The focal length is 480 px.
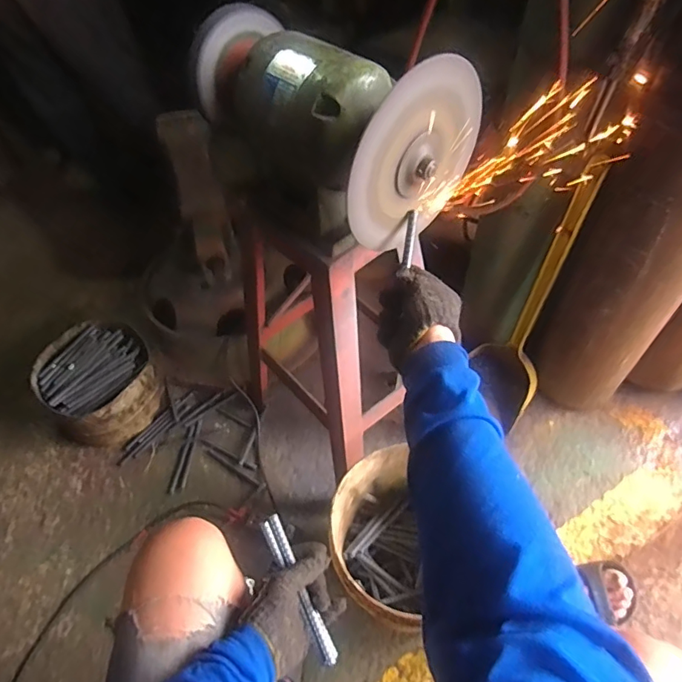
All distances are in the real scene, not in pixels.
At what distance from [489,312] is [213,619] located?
0.936 meters

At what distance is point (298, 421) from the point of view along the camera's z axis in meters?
1.285

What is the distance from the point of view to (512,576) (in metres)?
0.316

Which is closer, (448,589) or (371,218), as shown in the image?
(448,589)

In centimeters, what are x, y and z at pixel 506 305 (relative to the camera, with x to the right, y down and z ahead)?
(39.9, -8.6, 117.4)

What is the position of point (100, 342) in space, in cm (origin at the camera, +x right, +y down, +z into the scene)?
(-63.9, 0.3, 126.3)

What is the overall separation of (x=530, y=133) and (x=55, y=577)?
4.256 ft

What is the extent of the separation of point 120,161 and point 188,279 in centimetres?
120.8

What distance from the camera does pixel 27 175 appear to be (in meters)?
2.081

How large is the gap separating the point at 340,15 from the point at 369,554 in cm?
154.3

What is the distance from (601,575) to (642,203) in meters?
0.687

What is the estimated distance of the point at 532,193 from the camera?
960 mm

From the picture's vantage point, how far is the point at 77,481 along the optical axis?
1.207 m

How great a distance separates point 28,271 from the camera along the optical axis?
5.942ft

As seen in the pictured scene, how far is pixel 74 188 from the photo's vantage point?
2.191 m

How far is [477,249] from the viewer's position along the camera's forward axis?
3.917ft

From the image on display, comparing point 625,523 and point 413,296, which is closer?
point 413,296

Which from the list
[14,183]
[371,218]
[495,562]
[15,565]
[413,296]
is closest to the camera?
[495,562]

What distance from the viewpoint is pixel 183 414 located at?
4.244 ft

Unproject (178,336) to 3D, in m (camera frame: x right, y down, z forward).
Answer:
(-0.446, -0.013, 1.310)

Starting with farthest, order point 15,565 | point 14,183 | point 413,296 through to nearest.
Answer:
point 14,183, point 15,565, point 413,296

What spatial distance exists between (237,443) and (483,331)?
0.700m

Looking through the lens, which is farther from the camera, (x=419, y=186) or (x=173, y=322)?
(x=173, y=322)
